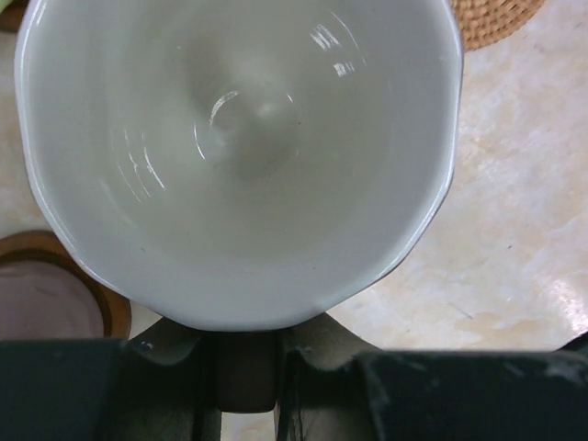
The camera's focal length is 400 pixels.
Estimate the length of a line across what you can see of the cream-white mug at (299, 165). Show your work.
Actual size ≈ 7.9 cm
Edge pixels: (27, 165), (452, 165)
Apparent size = 452 - 27 = 425 px
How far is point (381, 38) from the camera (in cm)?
7.6
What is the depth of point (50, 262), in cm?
23.8
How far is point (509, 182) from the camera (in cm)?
23.3
